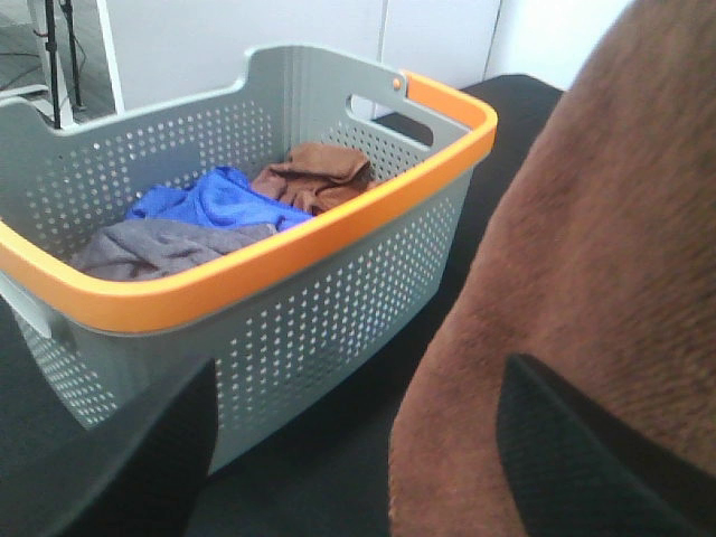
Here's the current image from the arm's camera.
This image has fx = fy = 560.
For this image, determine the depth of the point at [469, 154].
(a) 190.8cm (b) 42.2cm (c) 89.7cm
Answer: (b) 42.2cm
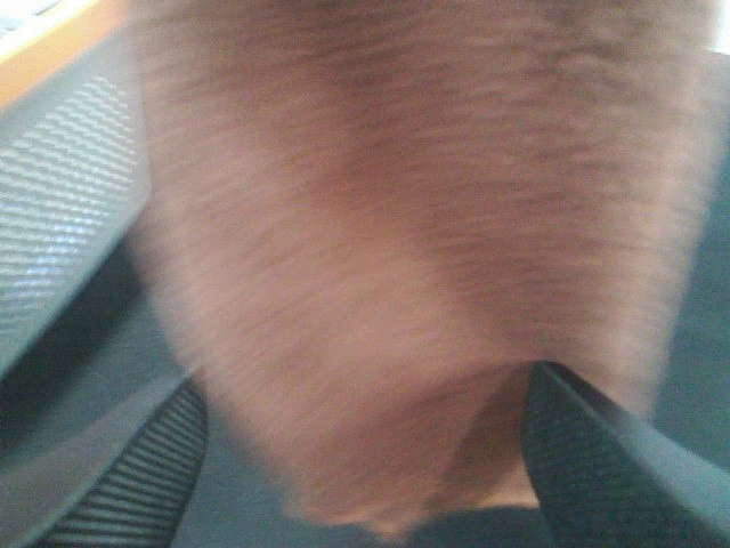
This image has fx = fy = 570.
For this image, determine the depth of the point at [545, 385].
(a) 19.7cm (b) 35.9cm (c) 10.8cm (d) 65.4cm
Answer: (c) 10.8cm
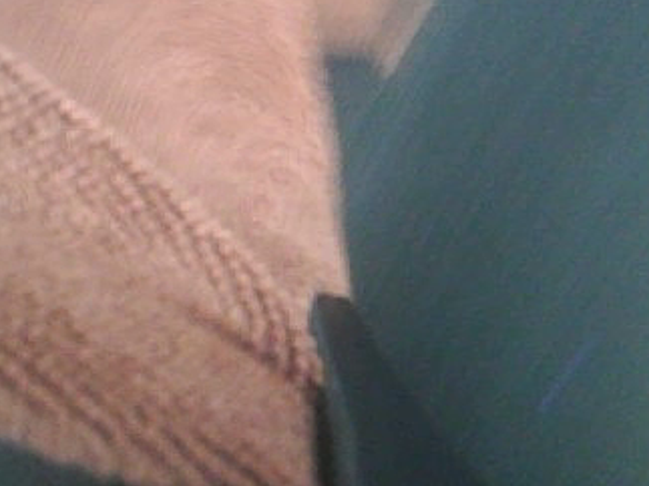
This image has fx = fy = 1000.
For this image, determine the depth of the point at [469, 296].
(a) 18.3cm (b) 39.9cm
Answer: (a) 18.3cm
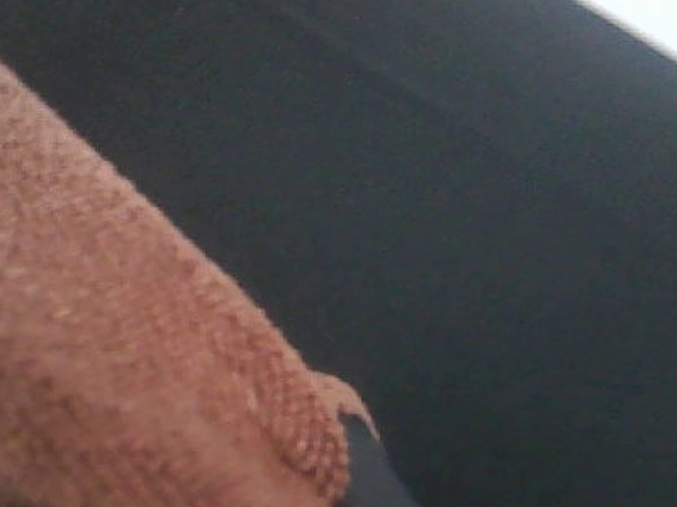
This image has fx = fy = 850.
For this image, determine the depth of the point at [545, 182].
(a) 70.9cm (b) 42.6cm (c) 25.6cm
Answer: (b) 42.6cm
